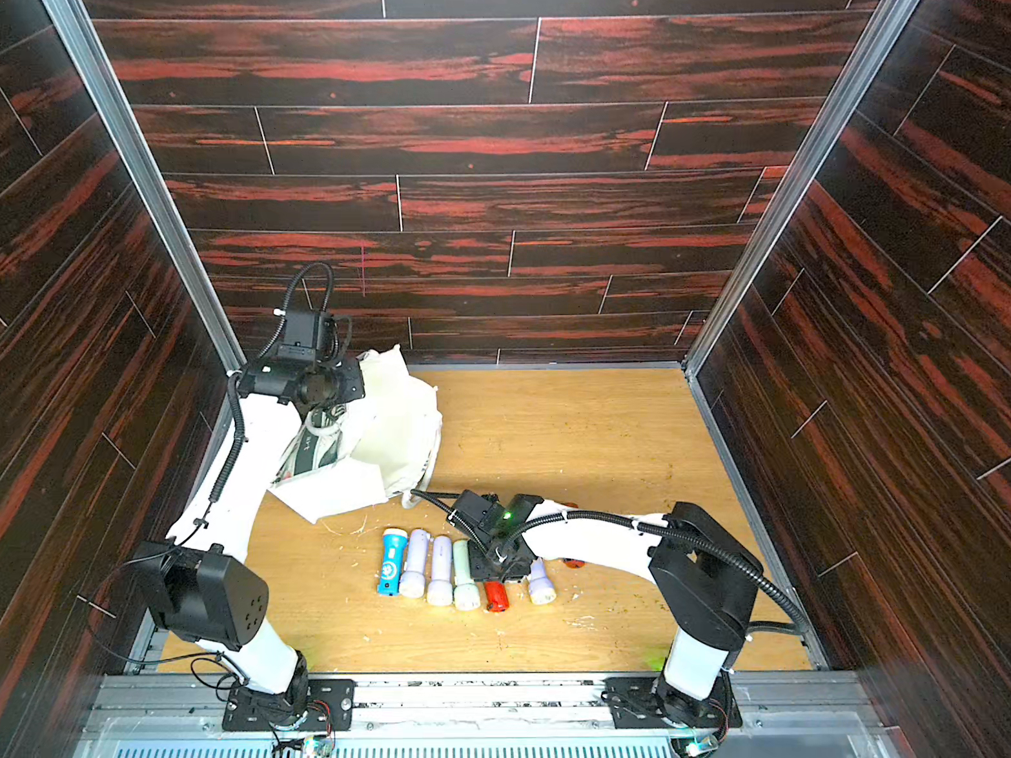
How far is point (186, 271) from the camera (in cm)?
99.6
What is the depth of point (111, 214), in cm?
78.9
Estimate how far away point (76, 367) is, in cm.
71.5
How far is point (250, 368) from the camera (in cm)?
55.4
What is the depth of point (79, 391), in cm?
72.1
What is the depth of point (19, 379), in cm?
61.9
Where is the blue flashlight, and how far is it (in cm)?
(394, 546), 88.4 cm
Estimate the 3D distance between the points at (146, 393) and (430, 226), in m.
0.626
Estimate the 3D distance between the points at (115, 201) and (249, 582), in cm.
72.8
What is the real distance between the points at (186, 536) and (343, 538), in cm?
51.6
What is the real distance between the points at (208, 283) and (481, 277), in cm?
60.8
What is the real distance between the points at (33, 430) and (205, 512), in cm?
38.2
